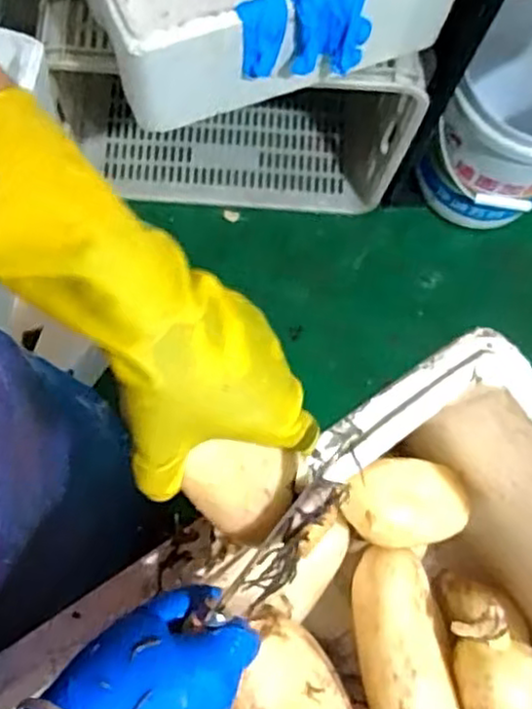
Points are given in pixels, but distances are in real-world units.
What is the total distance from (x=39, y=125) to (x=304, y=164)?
1.11 metres

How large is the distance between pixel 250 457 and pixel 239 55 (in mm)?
669

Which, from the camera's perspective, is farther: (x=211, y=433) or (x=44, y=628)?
(x=44, y=628)

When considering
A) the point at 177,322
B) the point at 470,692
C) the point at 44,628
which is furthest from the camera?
the point at 470,692

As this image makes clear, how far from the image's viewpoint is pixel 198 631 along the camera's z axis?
0.34m

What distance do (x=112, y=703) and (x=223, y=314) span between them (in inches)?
7.15

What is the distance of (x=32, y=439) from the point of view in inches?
18.94

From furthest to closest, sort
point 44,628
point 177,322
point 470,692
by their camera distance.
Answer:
1. point 470,692
2. point 44,628
3. point 177,322

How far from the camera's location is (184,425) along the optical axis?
0.33 meters

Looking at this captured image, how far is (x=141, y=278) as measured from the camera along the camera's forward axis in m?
0.31

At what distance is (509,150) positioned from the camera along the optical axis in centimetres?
112.2

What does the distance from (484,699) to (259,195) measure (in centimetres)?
102.7

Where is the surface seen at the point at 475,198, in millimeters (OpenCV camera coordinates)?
(362, -267, 1249)

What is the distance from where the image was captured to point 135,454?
33.8cm

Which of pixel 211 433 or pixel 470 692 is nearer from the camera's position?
pixel 211 433

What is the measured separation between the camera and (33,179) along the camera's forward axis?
0.984 ft

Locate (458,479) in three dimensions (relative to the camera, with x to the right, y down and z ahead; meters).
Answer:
(0.155, 0.103, 0.570)

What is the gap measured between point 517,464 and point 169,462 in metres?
0.26

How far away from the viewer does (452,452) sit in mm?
551

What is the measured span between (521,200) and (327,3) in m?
0.54

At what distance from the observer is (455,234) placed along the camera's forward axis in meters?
1.38

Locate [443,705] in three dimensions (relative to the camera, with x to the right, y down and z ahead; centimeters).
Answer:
(12.9, 25.9, 50.7)
